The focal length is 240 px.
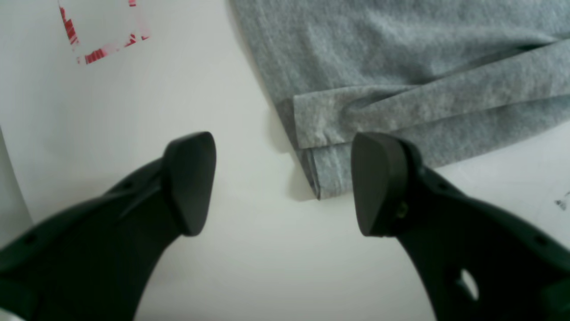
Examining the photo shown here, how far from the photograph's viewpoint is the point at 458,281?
65 millimetres

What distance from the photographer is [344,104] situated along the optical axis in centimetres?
21.0

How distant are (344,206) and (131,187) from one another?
18.6 centimetres

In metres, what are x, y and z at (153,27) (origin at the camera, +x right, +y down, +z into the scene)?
(-0.131, -0.130, 0.231)

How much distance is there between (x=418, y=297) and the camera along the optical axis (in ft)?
0.747

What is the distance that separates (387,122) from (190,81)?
0.187m

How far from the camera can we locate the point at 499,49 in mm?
191

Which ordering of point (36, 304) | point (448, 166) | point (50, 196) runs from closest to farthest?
point (36, 304), point (448, 166), point (50, 196)

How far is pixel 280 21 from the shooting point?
21.2 cm

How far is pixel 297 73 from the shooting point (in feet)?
0.709

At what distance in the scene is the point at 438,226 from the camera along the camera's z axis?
0.069 m

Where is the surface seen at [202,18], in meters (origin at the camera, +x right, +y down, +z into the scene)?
(-0.080, -0.133, 0.223)

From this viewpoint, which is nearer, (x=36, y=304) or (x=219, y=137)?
(x=36, y=304)

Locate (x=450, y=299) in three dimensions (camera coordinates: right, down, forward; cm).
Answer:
(4.4, 3.8, 6.6)

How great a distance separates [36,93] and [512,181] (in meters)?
0.479

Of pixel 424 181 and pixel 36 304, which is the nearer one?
pixel 36 304

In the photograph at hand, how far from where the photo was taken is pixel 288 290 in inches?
9.88

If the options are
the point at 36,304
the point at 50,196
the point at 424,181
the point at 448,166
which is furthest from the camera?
the point at 50,196

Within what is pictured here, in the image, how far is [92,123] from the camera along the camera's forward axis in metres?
0.257

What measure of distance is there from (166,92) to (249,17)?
0.356ft

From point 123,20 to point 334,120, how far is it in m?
0.228

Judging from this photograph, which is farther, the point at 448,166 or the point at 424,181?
the point at 448,166

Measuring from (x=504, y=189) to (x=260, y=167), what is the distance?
0.215 m
